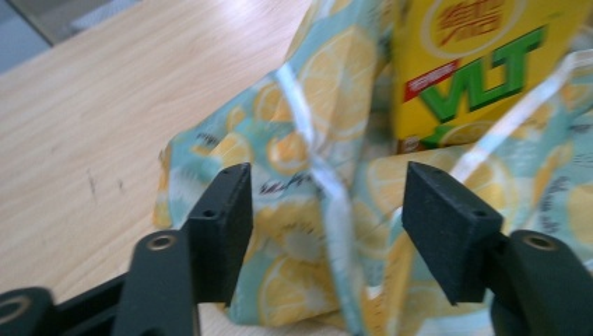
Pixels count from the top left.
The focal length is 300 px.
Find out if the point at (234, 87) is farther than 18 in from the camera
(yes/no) no
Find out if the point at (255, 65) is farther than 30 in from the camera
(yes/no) no
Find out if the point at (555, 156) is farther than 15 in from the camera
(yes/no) no
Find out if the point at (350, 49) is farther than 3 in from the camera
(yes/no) yes
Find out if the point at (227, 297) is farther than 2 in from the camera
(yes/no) yes
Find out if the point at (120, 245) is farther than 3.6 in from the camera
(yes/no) yes
